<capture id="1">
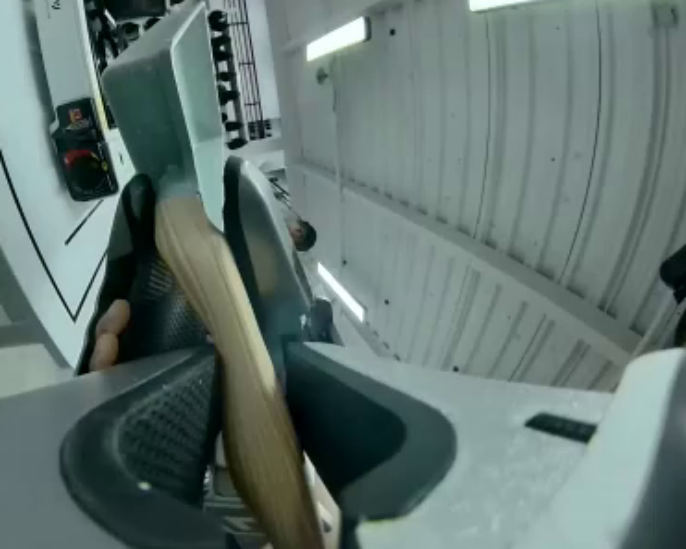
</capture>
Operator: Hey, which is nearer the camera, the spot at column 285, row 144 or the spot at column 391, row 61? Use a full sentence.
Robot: Looking at the spot at column 285, row 144 and the spot at column 391, row 61, the camera sits closer to the spot at column 391, row 61.
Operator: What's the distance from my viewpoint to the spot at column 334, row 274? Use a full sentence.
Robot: Seen from the camera, the spot at column 334, row 274 lies at a depth of 4.41 m.
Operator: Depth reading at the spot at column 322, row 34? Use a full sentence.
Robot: As far as I can tell, the spot at column 322, row 34 is 2.28 m from the camera.
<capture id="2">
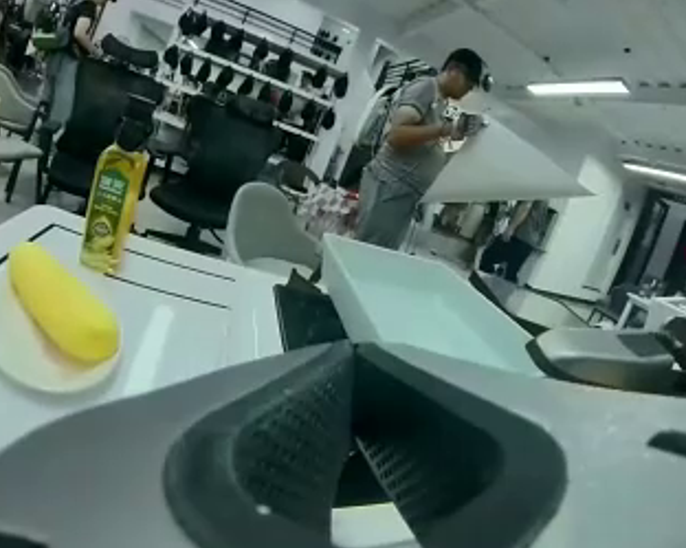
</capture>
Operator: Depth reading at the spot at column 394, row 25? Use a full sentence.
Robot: The distance between the lens and the spot at column 394, row 25 is 3.20 m.
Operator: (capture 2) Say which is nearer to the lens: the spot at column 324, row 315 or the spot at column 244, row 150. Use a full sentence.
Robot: Between the spot at column 244, row 150 and the spot at column 324, row 315, the nearer to the camera turns out to be the spot at column 324, row 315.
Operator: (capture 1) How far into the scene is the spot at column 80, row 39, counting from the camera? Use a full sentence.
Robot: The spot at column 80, row 39 has a depth from the camera of 0.15 m.
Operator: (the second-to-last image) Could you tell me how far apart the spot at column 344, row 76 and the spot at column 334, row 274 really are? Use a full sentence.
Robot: The direct distance between the spot at column 344, row 76 and the spot at column 334, row 274 works out to 2.78 m.
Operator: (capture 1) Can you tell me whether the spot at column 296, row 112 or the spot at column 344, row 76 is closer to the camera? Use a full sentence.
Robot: Looking at the spot at column 296, row 112 and the spot at column 344, row 76, what sits nearer the lens is the spot at column 344, row 76.
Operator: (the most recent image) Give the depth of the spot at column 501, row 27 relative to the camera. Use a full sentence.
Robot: The photo places the spot at column 501, row 27 at a depth of 2.34 m.
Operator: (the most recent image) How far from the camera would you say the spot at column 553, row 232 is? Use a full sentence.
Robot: Along the camera's viewing axis, the spot at column 553, row 232 is 3.98 m out.
